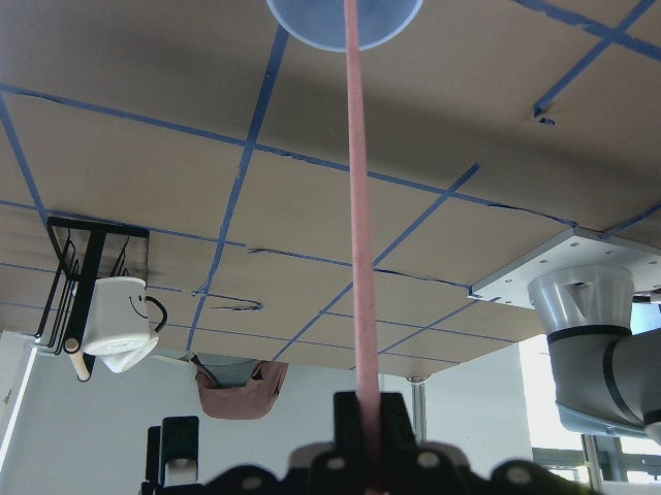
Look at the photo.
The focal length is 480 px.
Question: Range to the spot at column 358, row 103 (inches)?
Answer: 7.7 in.

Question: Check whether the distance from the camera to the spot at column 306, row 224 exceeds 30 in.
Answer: No.

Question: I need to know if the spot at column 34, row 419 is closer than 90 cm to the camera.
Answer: No.

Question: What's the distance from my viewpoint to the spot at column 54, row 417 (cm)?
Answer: 205.2 cm.

